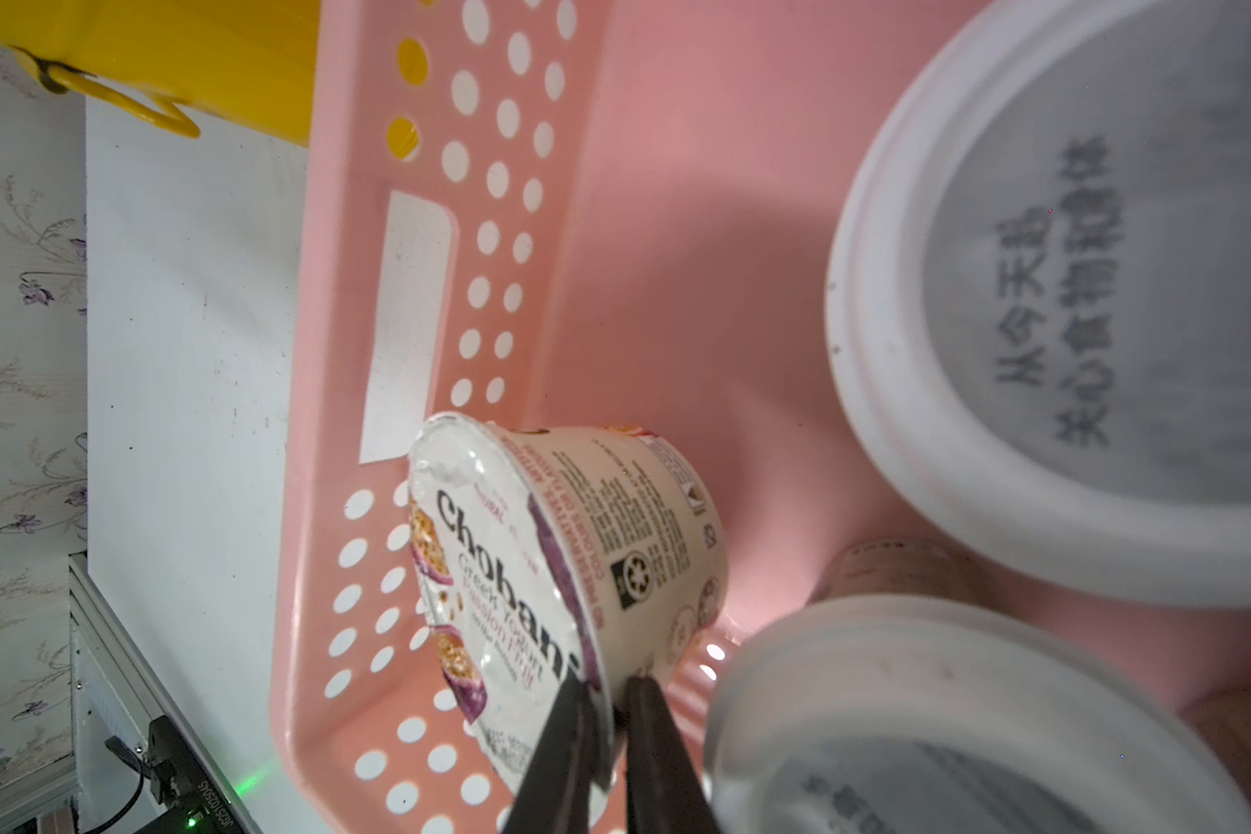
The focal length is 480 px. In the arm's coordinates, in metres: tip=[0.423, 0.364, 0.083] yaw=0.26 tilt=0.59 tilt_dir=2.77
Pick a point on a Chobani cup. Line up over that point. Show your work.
Chobani cup: at (569, 552)
Going straight down, the gripper lands at: (703, 568)
Error right in the picture ≈ -0.002 m
Error up in the picture ≈ 0.031 m
Picture right, in the arm's axes = (cos(yaw), sin(yaw)) = (cos(0.26), sin(0.26)) = (0.966, 0.257)
Picture up, in the arm's axes = (-sin(yaw), cos(yaw)) = (-0.257, 0.966)
Move = error right × picture right + error up × picture up = -0.002 × (0.966, 0.257) + 0.031 × (-0.257, 0.966) = (-0.010, 0.029) m
Goal = tip + move = (0.423, 0.364) + (-0.010, 0.029) = (0.413, 0.393) m
Distance to move = √((-0.010)² + 0.029²) = 0.031 m
Lined up before the move (within 0.02 m)? 0.031 ≥ 0.02, so no
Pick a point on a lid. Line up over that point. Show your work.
Lid: at (914, 729)
Going straight down, the gripper lands at: (703, 568)
Error right in the picture ≈ 0.051 m
Error up in the picture ≈ 0.015 m, ignoring height (the point only appears below the landing spot because of the viewpoint)
Picture right, in the arm's axes = (cos(yaw), sin(yaw)) = (cos(0.26), sin(0.26)) = (0.966, 0.257)
Picture up, in the arm's axes = (-sin(yaw), cos(yaw)) = (-0.257, 0.966)
Move = error right × picture right + error up × picture up = 0.051 × (0.966, 0.257) + 0.015 × (-0.257, 0.966) = (0.045, 0.028) m
Goal = tip + move = (0.423, 0.364) + (0.045, 0.028) = (0.468, 0.392) m
Distance to move = √(0.045² + 0.028²) = 0.053 m
Lined up before the move (within 0.02 m)? 0.053 ≥ 0.02, so no
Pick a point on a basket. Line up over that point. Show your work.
Basket: at (598, 313)
Going straight down, the gripper lands at: (703, 568)
Error right in the picture ≈ -0.039 m
Error up in the picture ≈ 0.078 m
Picture right, in the arm's axes = (cos(yaw), sin(yaw)) = (cos(0.26), sin(0.26)) = (0.966, 0.257)
Picture up, in the arm's axes = (-sin(yaw), cos(yaw)) = (-0.257, 0.966)
Move = error right × picture right + error up × picture up = -0.039 × (0.966, 0.257) + 0.078 × (-0.257, 0.966) = (-0.058, 0.065) m
Goal = tip + move = (0.423, 0.364) + (-0.058, 0.065) = (0.365, 0.429) m
Distance to move = √((-0.058)² + 0.065²) = 0.087 m
Lined up before the move (within 0.02 m)? 0.087 ≥ 0.02, so no
